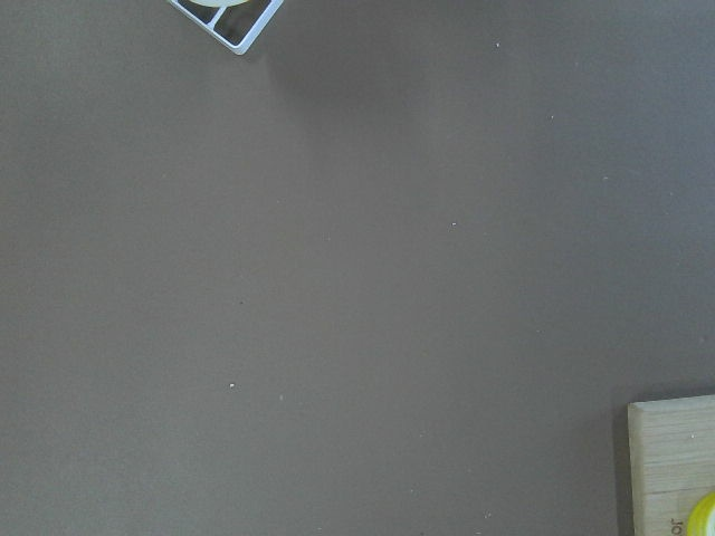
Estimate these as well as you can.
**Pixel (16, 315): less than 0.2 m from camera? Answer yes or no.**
No.

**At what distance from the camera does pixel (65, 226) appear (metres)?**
0.380

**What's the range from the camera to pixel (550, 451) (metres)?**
0.391

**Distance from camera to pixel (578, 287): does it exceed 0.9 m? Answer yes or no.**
No.

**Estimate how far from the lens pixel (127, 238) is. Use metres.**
0.381

